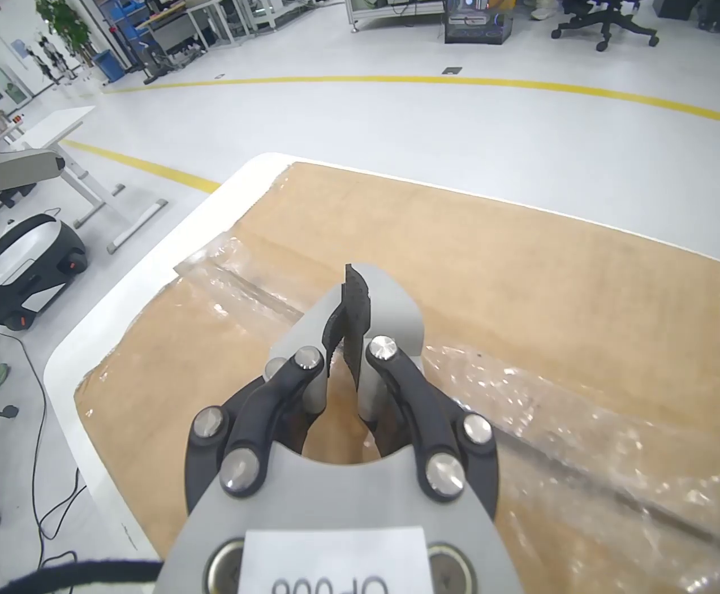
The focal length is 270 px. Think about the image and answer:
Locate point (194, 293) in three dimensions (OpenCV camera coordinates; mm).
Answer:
(-109, -2, 173)

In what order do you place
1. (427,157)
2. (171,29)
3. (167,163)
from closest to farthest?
(427,157)
(167,163)
(171,29)

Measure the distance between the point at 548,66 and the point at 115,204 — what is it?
9.448 ft

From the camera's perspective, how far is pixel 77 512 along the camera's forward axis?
0.83 m

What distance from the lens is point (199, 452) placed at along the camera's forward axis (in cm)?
6.4

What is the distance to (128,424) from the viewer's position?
13.8 cm

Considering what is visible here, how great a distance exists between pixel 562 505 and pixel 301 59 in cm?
347.4

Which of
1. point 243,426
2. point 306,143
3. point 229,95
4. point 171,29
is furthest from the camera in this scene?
point 171,29

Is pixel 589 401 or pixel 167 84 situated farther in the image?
pixel 167 84

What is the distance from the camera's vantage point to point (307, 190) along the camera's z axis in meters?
0.21

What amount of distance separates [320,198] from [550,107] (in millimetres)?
1852

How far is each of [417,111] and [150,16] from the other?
464.8 centimetres

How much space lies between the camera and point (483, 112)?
1.47m

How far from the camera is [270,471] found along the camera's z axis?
5.9 cm

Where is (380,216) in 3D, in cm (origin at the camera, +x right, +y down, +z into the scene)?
(1.3, -5.2, 17.6)

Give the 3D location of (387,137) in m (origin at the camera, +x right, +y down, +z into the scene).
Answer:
(0.156, -0.928, 1.542)

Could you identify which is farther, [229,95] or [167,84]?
[167,84]

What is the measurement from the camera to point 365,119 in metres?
1.69

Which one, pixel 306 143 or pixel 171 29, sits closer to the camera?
pixel 306 143

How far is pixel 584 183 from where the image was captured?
3.606 ft

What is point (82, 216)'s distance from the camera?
1.87 metres

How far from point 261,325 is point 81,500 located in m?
1.36

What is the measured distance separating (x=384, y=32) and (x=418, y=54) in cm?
75.9
